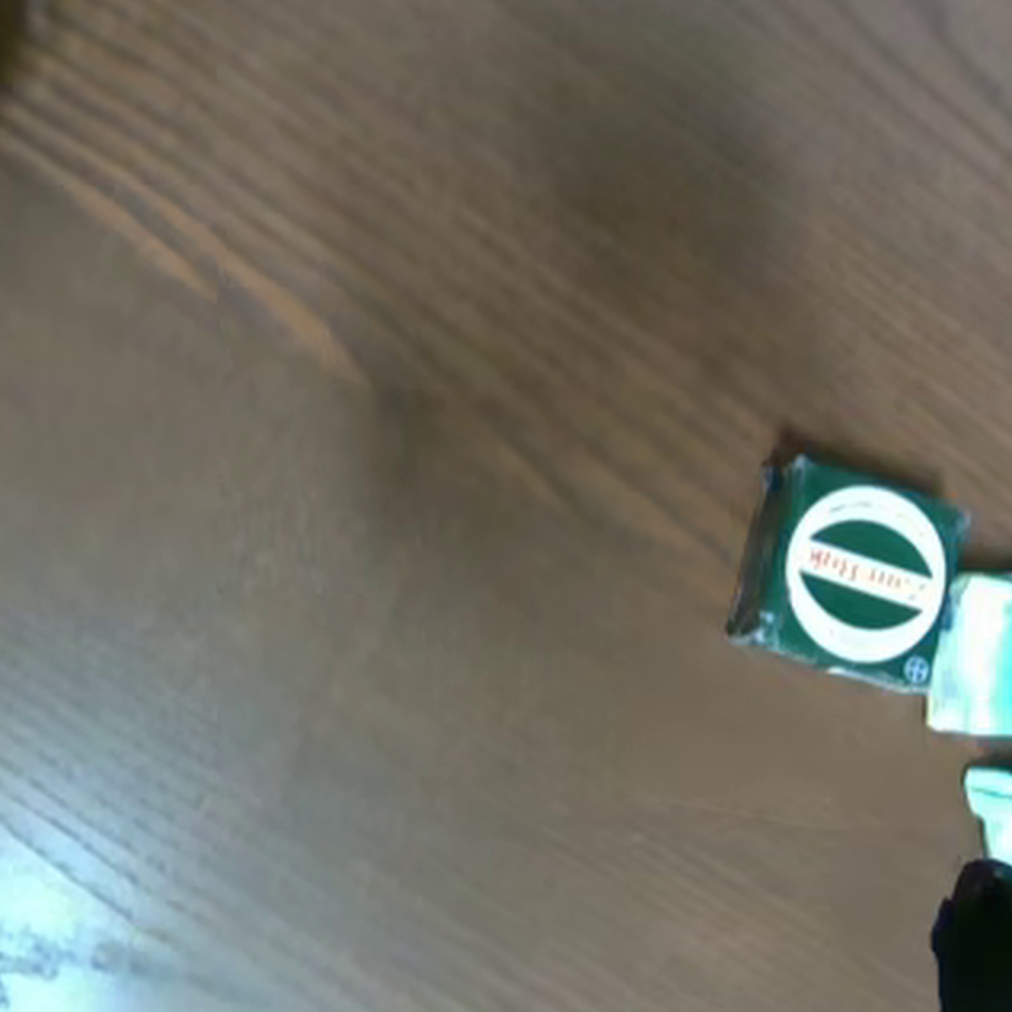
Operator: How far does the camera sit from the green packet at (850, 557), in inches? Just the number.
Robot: 13.0
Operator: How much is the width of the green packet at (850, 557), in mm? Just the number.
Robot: 64
